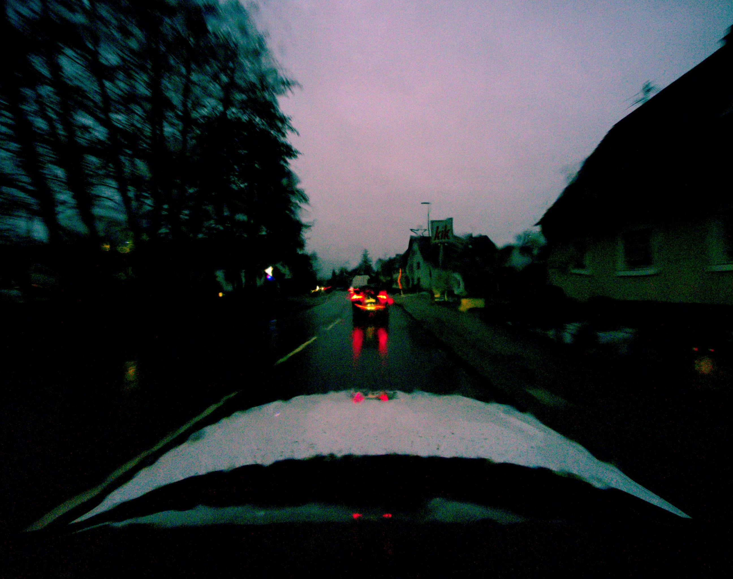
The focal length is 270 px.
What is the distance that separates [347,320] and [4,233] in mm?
10561

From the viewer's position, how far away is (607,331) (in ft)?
23.4

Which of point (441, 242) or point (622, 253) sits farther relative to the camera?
point (441, 242)

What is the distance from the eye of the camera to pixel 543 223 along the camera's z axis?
12.4 meters

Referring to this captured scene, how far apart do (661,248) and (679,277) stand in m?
0.97

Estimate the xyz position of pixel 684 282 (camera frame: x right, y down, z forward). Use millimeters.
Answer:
(7998, -127, 7019)

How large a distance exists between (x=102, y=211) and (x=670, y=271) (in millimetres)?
14634

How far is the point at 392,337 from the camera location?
8.02 meters

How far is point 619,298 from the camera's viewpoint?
9003mm

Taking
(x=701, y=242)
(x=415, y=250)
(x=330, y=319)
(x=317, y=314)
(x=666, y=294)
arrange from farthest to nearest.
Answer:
(x=415, y=250)
(x=317, y=314)
(x=330, y=319)
(x=666, y=294)
(x=701, y=242)

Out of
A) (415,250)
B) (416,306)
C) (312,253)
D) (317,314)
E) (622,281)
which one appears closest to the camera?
(622,281)

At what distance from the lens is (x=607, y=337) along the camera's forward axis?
18.7ft

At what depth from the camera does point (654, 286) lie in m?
7.79

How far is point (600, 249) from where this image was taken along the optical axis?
32.1ft

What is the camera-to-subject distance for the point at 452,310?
14.7 metres

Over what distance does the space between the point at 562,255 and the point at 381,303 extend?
26.9 feet

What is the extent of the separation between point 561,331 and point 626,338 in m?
2.73

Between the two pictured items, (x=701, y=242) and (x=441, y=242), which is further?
(x=441, y=242)

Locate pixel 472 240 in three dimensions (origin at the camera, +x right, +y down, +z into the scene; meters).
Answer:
(19.95, -9.34, 54.37)

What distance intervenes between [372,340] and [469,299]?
6317 mm

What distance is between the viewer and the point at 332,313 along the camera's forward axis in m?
15.2

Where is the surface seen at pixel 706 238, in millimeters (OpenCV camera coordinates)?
(7949, -1159, 6506)

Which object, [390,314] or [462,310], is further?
[462,310]
